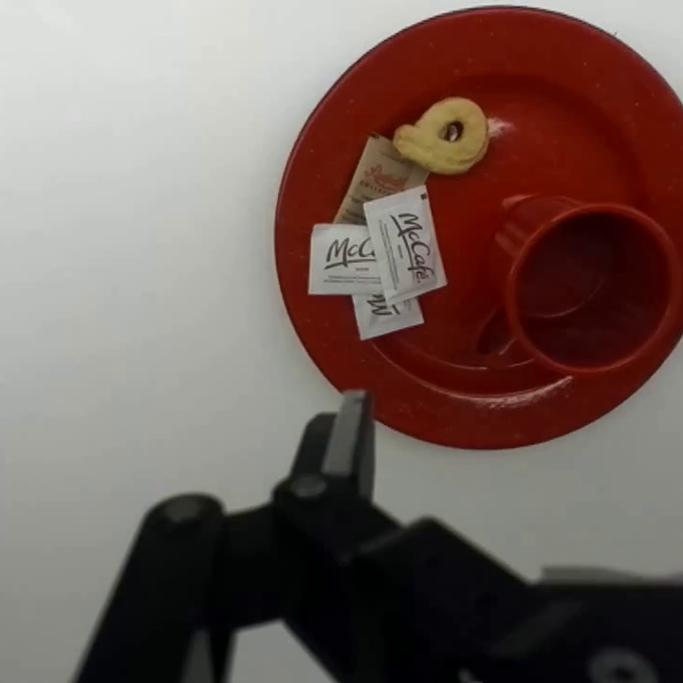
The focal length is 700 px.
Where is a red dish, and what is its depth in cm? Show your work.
Position in the image: (596, 140)
Opposite edges: (326, 96), (665, 358)
Size in pixels = √((665 - 326)² + (358 - 96)²) = 428 px
Real size ≈ 25.9 cm
Depth = focal length × real size / size in pixels = 700 × 25.9 / 428 = 42.4 cm
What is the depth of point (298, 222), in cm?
39.5
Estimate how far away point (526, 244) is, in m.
0.353
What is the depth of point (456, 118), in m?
0.387
